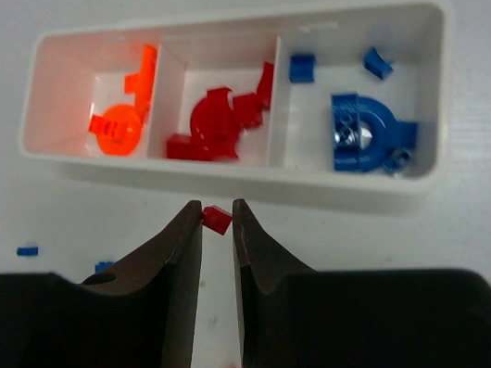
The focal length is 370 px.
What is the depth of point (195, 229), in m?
0.11
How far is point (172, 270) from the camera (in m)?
0.08
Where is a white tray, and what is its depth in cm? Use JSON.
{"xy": [220, 48], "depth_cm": 25.4}
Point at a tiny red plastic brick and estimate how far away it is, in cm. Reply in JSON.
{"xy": [245, 104], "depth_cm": 24.8}
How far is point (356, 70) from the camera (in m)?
0.24
